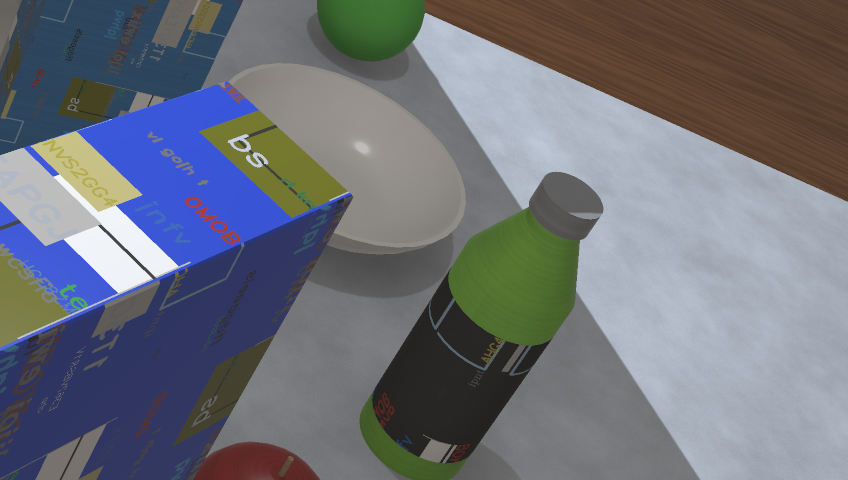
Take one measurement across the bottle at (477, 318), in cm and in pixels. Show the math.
Actual span ≈ 5.5 cm
Endpoints: (436, 291), (537, 358)
Span in the image = √((537 − 436)² + (358 − 291)²) = 121 px
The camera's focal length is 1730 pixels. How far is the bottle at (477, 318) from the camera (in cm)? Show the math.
Distance from the camera = focal length × actual span ÷ span in the image = 1730 × 5.5 ÷ 121 = 78.6 cm
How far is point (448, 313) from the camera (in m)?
0.779
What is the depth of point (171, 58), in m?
0.806
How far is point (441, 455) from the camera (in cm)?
81.6
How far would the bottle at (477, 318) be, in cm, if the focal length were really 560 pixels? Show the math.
Distance from the camera = focal length × actual span ÷ span in the image = 560 × 5.5 ÷ 121 = 25.5 cm
